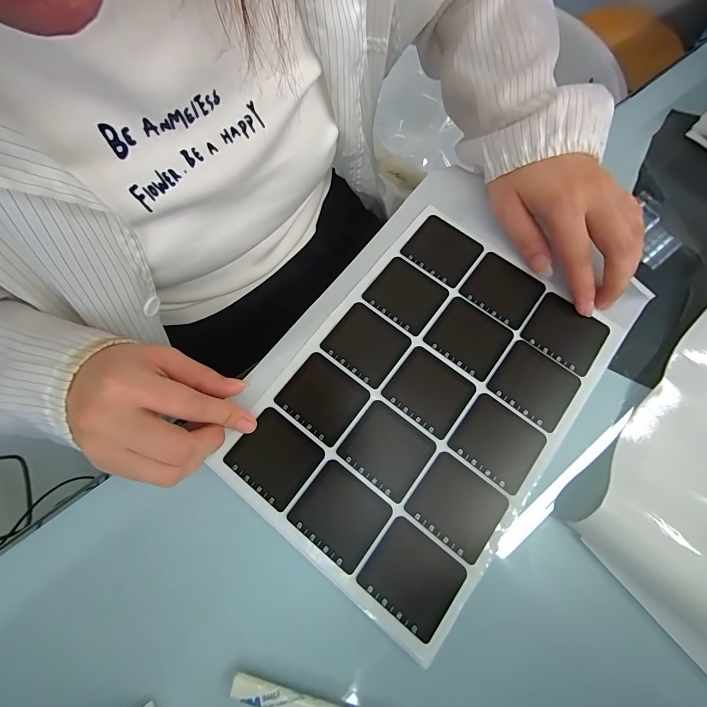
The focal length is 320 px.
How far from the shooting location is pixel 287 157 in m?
0.239

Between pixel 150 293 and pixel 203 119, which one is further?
pixel 150 293

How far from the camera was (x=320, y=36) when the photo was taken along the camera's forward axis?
7.81 inches

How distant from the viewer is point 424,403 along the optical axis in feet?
0.773

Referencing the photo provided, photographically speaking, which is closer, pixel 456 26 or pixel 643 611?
pixel 643 611

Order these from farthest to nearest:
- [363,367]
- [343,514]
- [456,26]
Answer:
1. [456,26]
2. [363,367]
3. [343,514]

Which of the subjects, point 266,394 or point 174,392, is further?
point 266,394

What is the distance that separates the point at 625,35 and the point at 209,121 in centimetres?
122.7

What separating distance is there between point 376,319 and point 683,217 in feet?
1.258

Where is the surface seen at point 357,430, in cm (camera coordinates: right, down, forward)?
(0.3, 5.6, 23.1)

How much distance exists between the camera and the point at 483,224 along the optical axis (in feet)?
0.903

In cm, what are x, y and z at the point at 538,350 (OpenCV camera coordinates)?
(14.3, -0.3, 24.6)

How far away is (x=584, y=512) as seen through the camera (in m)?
0.209

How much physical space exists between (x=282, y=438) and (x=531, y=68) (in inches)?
13.28

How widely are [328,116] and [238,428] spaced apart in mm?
249

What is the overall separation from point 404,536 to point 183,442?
15.2 cm

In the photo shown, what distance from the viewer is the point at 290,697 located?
0.609 ft

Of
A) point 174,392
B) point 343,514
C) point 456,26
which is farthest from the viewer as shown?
point 456,26

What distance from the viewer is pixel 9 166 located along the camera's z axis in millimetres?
141

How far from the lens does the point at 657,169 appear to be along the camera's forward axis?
343 mm

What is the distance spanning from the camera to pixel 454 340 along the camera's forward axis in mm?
248

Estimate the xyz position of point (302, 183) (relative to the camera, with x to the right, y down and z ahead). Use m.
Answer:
(-0.044, -0.145, 0.272)

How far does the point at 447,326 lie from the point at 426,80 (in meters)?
0.816
